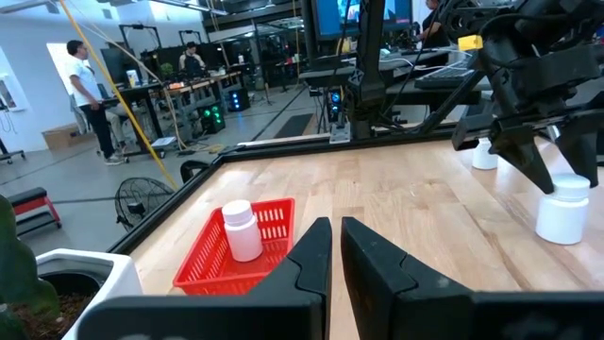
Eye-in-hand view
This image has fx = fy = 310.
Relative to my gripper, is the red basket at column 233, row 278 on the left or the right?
Left.

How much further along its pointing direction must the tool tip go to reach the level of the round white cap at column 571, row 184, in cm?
19.2 cm.

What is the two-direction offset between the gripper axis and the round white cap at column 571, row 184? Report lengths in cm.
26.2 cm right, 6.1 cm down.

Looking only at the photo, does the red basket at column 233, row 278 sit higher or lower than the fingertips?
Lower.

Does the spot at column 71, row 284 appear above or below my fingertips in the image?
Below.

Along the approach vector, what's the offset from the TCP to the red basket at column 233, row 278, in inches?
5.1 in.

